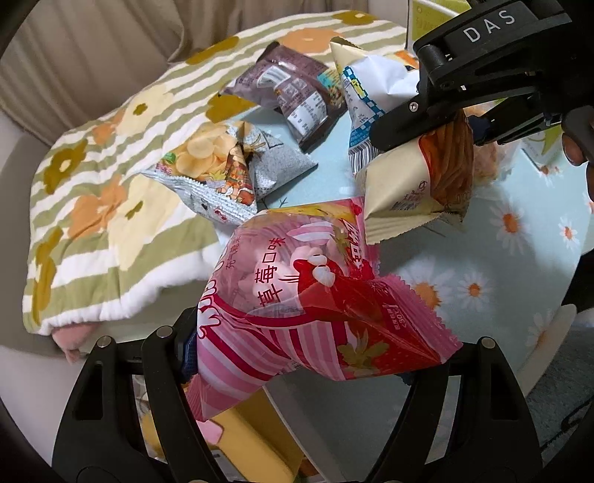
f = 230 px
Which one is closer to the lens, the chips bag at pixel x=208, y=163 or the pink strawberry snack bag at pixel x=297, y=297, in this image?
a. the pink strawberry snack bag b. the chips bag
a
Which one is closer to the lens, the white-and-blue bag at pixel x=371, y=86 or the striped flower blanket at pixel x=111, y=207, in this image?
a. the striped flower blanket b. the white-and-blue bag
b
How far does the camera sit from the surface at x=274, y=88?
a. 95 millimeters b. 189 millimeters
b
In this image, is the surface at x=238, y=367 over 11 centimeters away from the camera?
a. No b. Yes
a
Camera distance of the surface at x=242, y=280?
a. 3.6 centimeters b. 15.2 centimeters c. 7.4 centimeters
c
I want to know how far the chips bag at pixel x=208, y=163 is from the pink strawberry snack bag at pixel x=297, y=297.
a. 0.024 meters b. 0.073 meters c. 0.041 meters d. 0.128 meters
d
